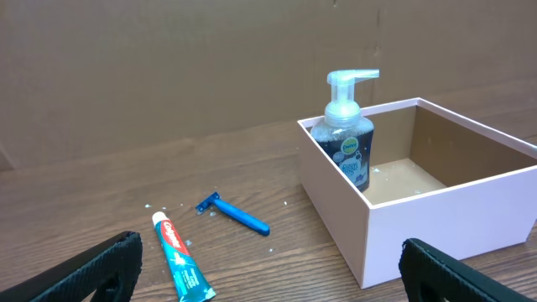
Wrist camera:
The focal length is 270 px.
Q: Is the gripper lined up with the pump bottle at <346, 133> to within 4 cm?
A: No
Q: what's the side-to-side gap from the fingers to the container at <444, 209>
I need it in cm. A rough figure will do.
A: right: 15
Q: How far is the razor at <235, 213> from the end of the gripper fingers in cm? A rough figure will do.
A: 27
